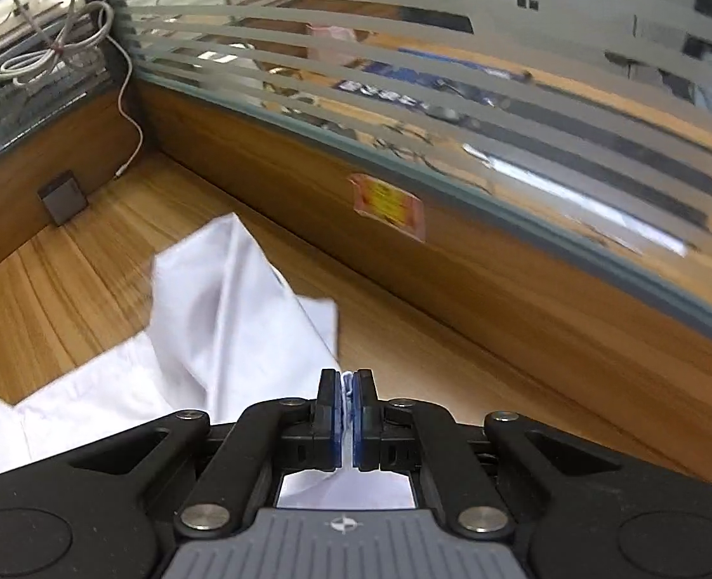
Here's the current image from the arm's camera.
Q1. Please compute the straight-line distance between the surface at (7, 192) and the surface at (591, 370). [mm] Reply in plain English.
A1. Straight-line distance, the surface at (7, 192) to the surface at (591, 370): 682 millimetres.

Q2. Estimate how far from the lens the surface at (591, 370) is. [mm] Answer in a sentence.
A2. Relative to the camera, the surface at (591, 370) sits at a depth of 267 millimetres.

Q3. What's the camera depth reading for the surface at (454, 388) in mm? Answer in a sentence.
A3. The surface at (454, 388) is at a depth of 342 millimetres.

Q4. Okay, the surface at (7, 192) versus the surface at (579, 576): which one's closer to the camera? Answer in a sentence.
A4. Comparing how far the surface at (7, 192) and the surface at (579, 576) are from the camera, the nearer is the surface at (579, 576).

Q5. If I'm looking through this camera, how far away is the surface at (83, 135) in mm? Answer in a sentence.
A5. The range from the camera to the surface at (83, 135) is 556 millimetres.

